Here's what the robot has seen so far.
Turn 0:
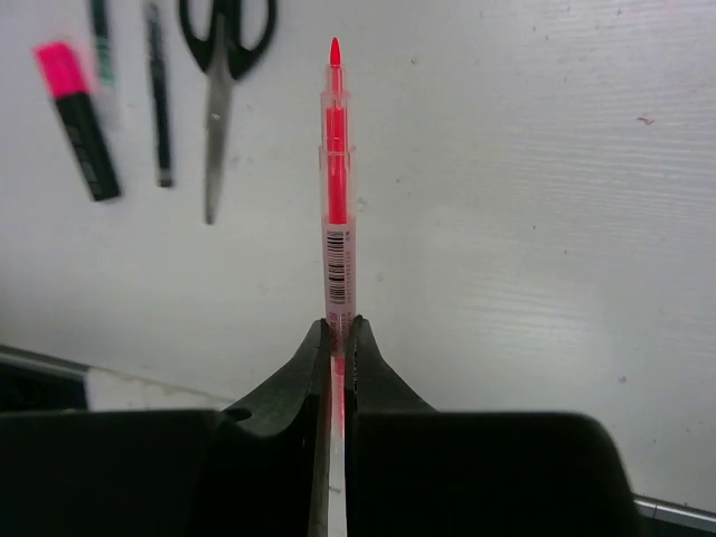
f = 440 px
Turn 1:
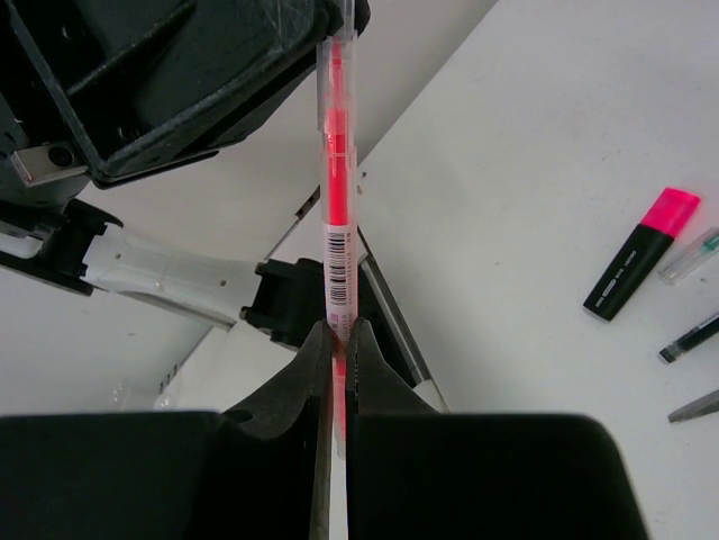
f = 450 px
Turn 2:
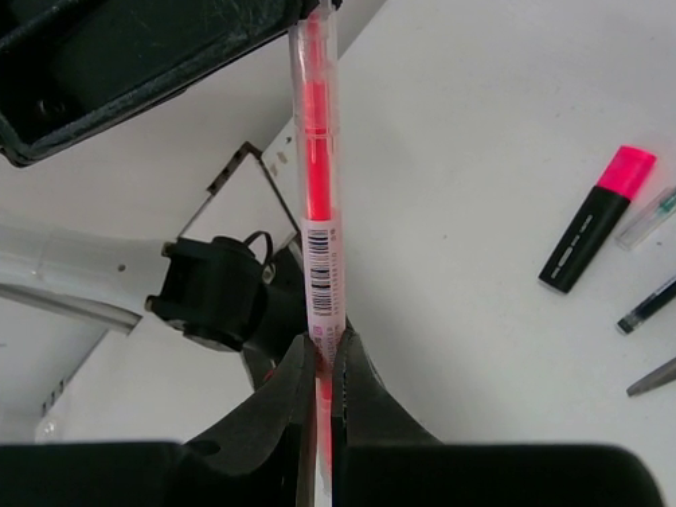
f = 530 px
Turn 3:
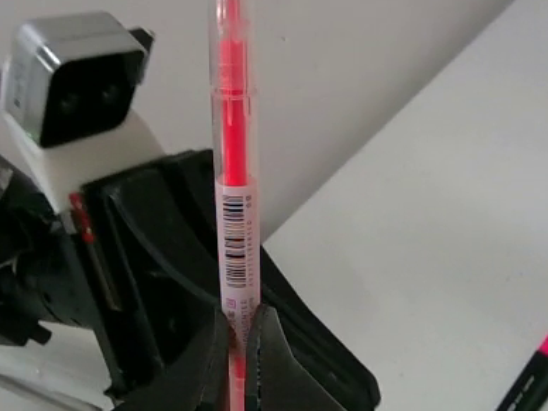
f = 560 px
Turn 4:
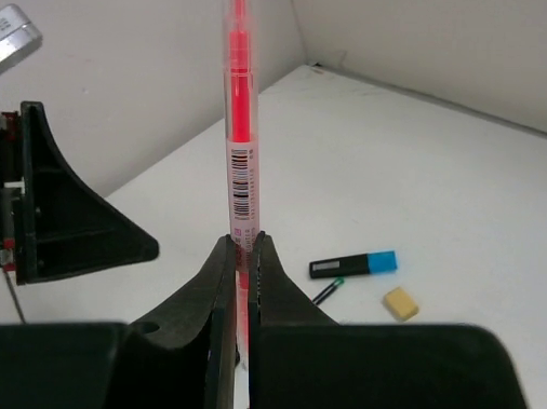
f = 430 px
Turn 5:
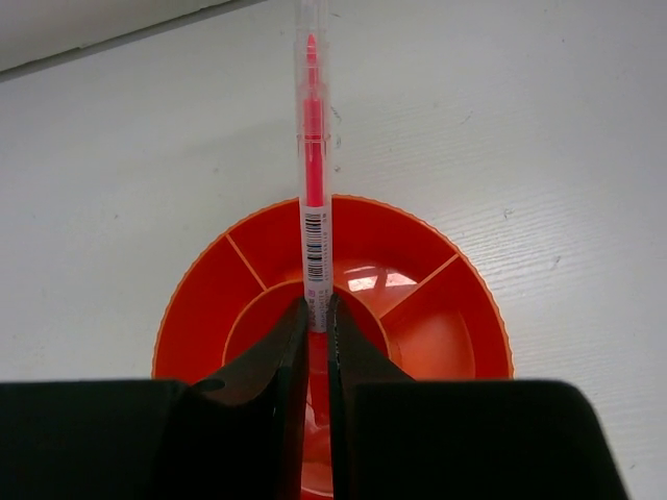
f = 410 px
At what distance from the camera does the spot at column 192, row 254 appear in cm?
29.5
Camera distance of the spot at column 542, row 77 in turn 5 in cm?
28.3
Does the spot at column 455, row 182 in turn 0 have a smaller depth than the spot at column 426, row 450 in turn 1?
no
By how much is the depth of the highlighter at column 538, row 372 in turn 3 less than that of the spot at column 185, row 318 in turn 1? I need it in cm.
41.5
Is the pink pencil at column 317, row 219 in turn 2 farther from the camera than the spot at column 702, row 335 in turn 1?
no
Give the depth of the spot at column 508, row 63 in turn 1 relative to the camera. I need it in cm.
52.3
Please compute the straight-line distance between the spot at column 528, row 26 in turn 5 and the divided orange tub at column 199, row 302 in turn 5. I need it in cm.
29.6
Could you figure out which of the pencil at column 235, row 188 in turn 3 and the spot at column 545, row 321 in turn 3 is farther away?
spot at column 545, row 321 in turn 3
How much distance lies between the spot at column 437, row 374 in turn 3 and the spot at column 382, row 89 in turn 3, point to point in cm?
43.0
